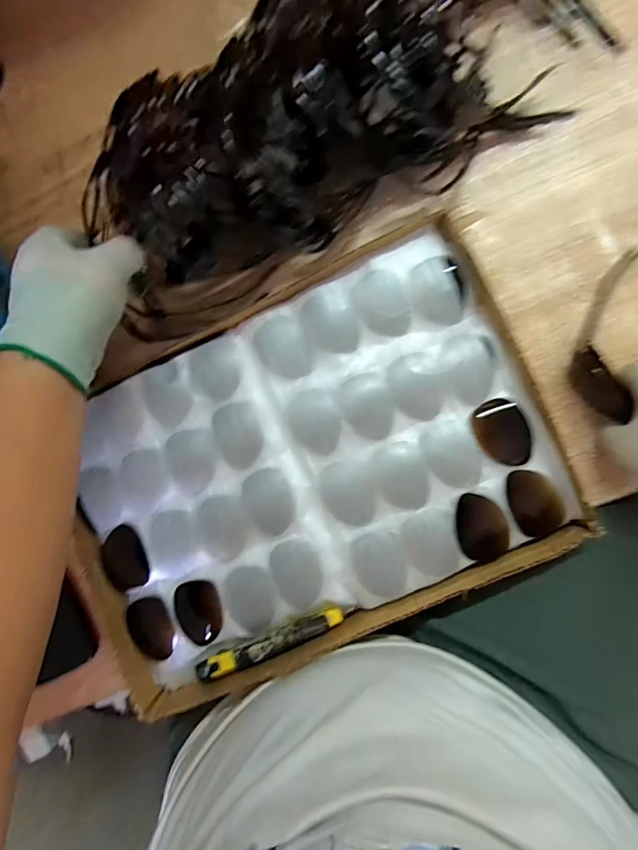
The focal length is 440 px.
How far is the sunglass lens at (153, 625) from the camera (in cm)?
43.9
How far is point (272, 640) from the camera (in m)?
0.386
